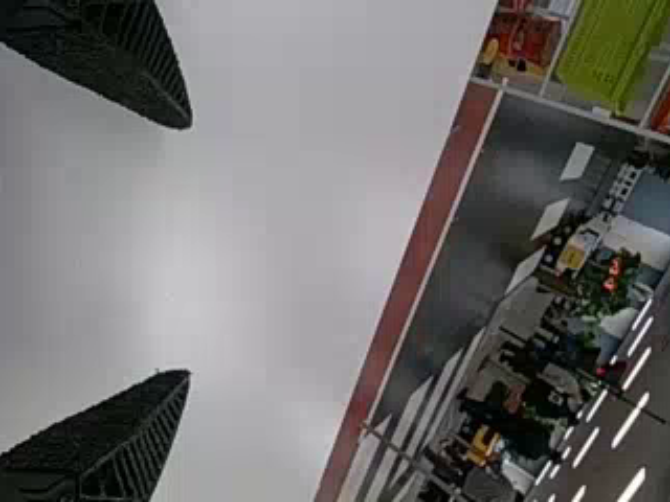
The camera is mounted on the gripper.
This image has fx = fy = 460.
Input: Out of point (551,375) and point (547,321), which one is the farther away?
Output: Point (547,321) is further.
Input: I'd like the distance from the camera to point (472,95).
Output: The depth is 2.41 m.
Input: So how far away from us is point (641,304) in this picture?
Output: Around 8.37 m.
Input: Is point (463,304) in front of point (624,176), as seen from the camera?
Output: yes
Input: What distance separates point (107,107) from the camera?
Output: Maybe 0.20 m.
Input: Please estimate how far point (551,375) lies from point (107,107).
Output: They're about 7.86 m apart.
